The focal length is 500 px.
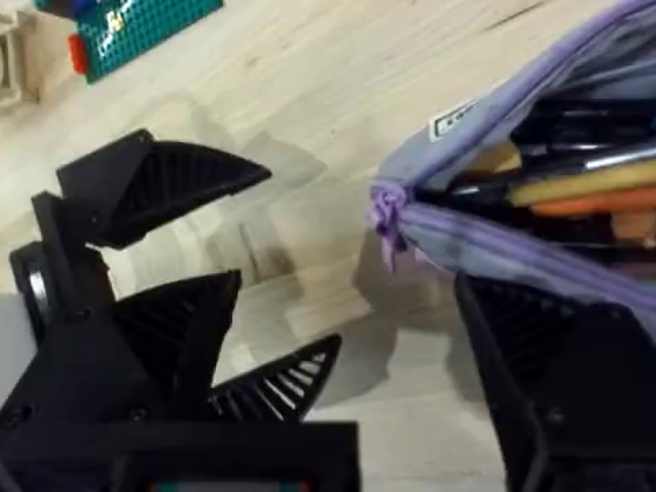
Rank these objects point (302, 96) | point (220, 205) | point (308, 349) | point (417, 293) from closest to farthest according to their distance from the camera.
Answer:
1. point (308, 349)
2. point (417, 293)
3. point (302, 96)
4. point (220, 205)

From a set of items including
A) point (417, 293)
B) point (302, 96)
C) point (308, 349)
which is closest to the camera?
point (308, 349)

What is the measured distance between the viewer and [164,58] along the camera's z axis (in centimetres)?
38.8

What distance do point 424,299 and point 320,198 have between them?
0.093m

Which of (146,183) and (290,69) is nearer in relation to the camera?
(146,183)

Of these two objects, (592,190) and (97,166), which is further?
(97,166)

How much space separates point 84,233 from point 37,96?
308 millimetres

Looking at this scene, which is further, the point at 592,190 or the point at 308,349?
the point at 308,349

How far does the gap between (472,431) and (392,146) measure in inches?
6.66

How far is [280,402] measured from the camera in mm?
243

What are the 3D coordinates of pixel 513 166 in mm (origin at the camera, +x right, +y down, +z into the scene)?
(87, -38, 233)

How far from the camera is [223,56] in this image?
1.170 feet

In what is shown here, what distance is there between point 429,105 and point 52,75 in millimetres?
374

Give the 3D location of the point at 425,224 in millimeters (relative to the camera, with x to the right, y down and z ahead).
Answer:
(38, -8, 192)

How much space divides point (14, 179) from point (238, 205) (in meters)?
0.302

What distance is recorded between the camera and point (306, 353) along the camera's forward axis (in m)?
0.253

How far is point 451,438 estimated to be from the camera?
0.946 ft

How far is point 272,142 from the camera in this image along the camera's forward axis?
0.339m

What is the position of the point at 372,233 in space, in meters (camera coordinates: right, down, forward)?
(0.027, -0.008, 0.305)

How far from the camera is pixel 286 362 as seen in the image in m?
0.251

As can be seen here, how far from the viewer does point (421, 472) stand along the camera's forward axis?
0.300m

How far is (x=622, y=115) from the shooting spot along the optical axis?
210 millimetres

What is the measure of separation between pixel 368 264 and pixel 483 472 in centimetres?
13.4
